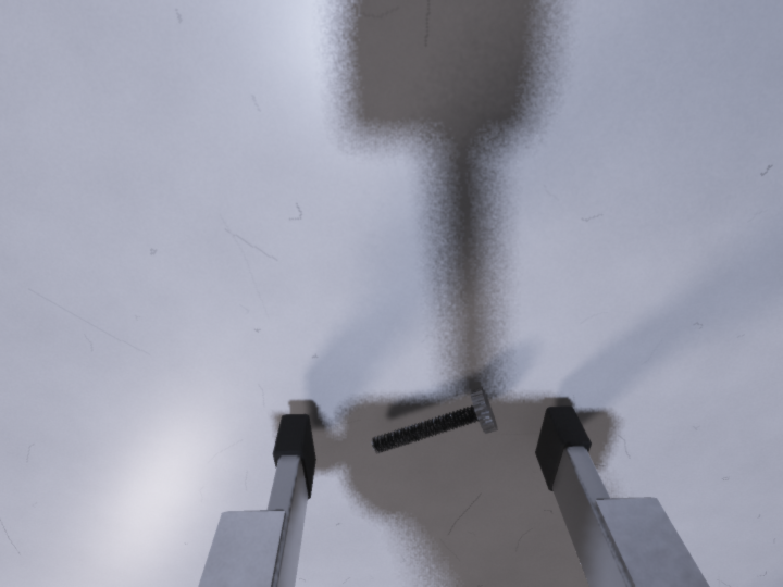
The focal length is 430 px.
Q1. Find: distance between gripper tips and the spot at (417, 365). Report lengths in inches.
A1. 1.1in

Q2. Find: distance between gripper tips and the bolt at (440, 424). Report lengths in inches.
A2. 0.4in

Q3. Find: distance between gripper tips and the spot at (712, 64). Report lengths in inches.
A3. 5.1in

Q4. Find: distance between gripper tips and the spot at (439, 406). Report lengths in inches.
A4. 0.4in

